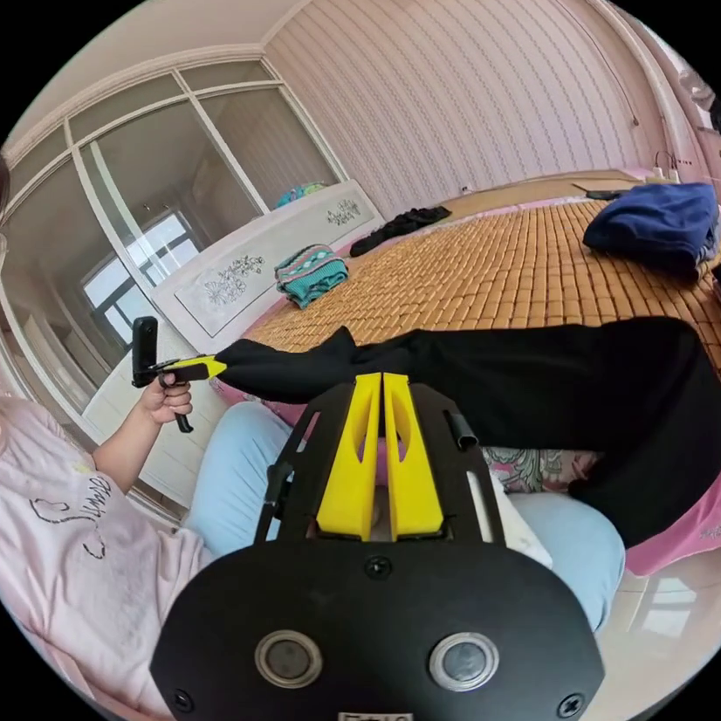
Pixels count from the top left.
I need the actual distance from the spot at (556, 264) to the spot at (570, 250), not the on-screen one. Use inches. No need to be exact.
~3 in

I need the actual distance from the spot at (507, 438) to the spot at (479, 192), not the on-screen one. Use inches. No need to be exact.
~66 in

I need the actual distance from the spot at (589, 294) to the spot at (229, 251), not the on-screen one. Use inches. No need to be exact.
~58 in

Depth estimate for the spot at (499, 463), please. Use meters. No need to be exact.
~0.18 m

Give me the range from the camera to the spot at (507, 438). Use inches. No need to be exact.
~7 in

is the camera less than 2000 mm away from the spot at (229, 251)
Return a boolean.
True

